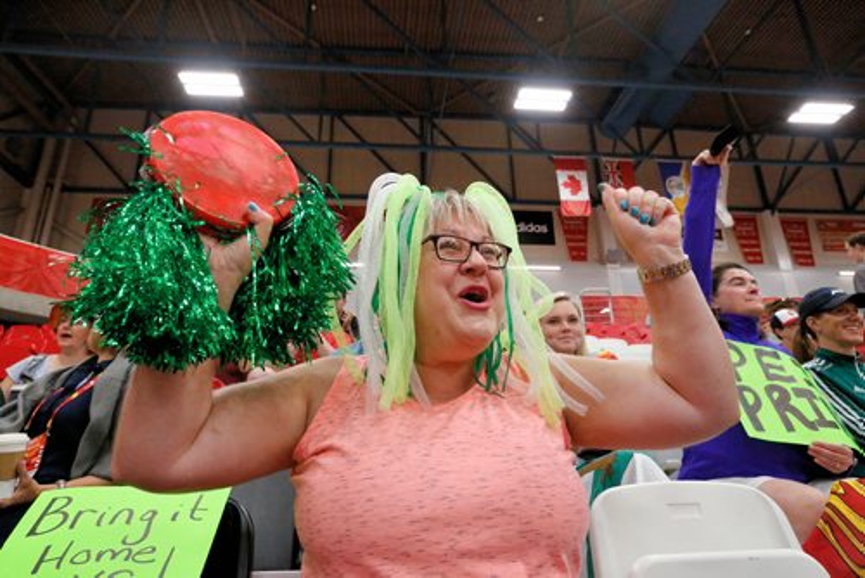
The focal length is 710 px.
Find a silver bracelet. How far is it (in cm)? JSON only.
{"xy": [663, 272], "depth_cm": 107.2}
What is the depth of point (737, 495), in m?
1.610
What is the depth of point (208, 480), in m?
0.951
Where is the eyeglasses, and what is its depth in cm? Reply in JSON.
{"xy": [466, 250], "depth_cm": 112.7}
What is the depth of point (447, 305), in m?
1.090
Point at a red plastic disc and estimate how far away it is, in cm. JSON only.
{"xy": [222, 166], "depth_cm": 96.1}
